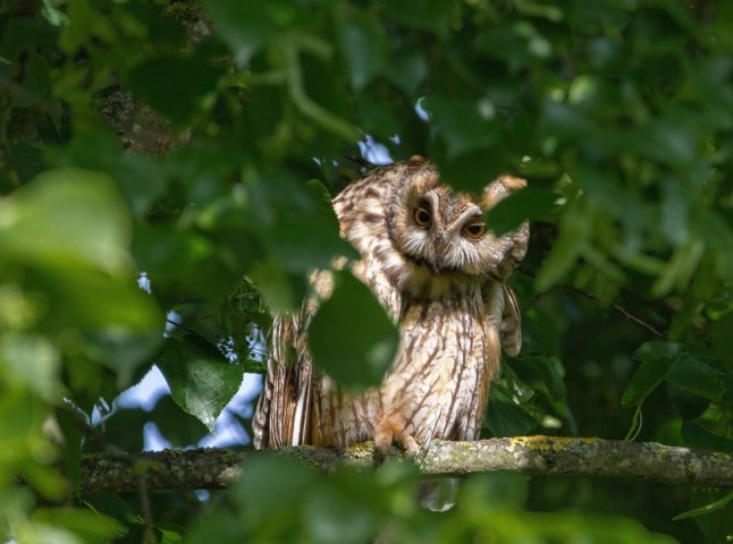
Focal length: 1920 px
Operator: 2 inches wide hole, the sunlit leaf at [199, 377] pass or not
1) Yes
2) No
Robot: 2) No
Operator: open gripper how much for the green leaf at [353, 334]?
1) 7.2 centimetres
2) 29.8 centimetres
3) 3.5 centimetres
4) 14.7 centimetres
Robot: 1) 7.2 centimetres
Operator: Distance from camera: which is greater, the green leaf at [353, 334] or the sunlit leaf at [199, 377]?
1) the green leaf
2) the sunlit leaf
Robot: 2) the sunlit leaf
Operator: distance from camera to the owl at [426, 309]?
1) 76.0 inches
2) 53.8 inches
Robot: 1) 76.0 inches
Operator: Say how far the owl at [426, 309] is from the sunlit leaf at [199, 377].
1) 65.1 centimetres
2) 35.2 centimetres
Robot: 2) 35.2 centimetres
